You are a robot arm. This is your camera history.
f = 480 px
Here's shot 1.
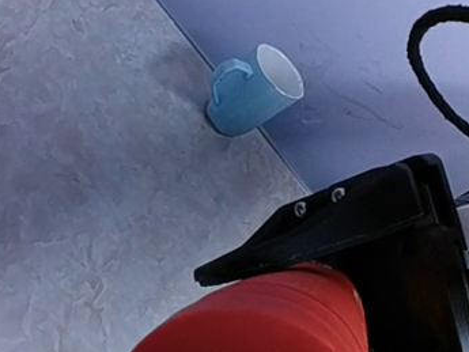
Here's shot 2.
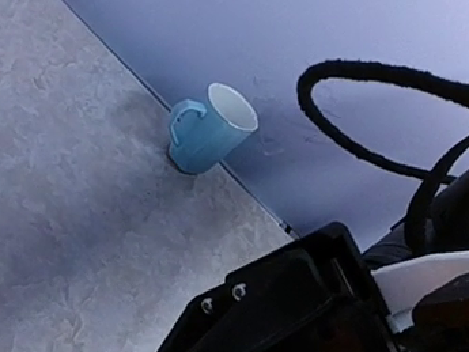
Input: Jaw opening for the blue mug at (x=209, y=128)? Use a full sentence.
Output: In reality, the blue mug at (x=209, y=128) is 88mm wide.
